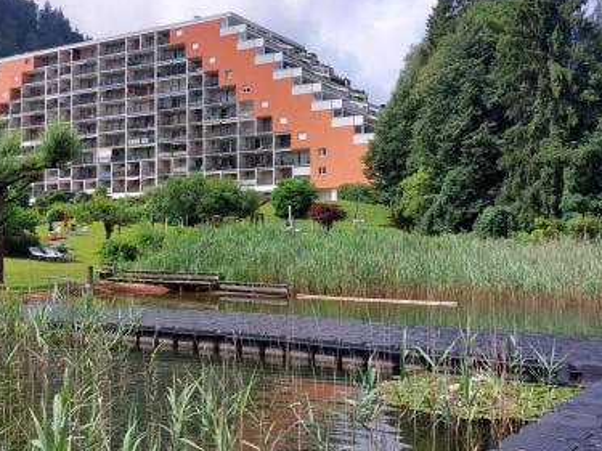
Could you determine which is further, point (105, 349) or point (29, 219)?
point (29, 219)

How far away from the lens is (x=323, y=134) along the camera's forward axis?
2164 inches

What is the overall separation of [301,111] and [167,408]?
167 ft

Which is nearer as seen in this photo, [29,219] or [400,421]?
[400,421]

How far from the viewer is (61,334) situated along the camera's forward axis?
802 cm

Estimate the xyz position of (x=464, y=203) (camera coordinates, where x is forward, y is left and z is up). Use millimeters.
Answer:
(34023, -7555, 1041)

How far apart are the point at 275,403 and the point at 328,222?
35.2 metres

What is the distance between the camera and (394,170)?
146 feet

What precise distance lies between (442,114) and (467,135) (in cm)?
225

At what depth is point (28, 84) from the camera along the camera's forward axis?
239ft

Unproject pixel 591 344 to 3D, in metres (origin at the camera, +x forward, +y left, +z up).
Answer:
(9.51, -3.72, -1.52)

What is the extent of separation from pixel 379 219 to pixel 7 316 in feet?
121

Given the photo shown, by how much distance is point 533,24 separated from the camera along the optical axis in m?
31.9

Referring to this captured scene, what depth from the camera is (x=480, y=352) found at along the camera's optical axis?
8416 mm

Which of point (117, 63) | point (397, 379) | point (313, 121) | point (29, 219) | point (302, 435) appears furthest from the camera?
point (117, 63)

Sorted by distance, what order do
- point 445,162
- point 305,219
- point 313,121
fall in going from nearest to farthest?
point 445,162 < point 305,219 < point 313,121

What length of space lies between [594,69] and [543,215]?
22.1ft

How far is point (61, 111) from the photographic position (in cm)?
7087

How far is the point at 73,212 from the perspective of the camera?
44024 millimetres

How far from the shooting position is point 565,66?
104ft

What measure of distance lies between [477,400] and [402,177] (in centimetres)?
3800

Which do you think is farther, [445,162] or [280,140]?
[280,140]

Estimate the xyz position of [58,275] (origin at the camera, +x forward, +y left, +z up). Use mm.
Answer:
(21846, 7364, -1511)
